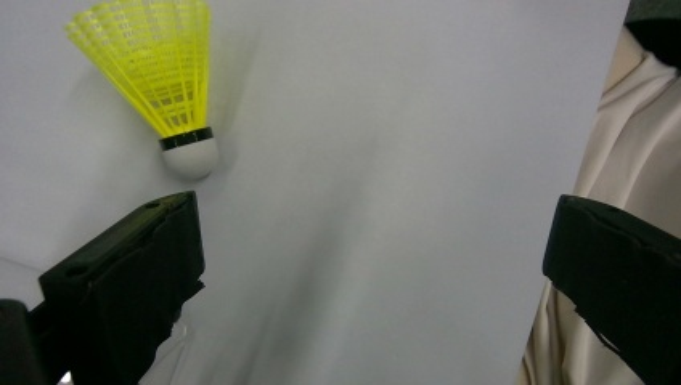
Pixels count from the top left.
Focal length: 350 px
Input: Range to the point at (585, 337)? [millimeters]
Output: around 242 mm
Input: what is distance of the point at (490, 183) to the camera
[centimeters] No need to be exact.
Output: around 22 cm
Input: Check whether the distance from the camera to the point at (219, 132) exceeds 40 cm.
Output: no
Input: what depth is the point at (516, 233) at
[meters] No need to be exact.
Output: around 0.22 m
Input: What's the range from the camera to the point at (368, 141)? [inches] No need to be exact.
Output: around 8 in
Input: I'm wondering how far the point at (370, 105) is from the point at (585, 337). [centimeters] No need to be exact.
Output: around 22 cm
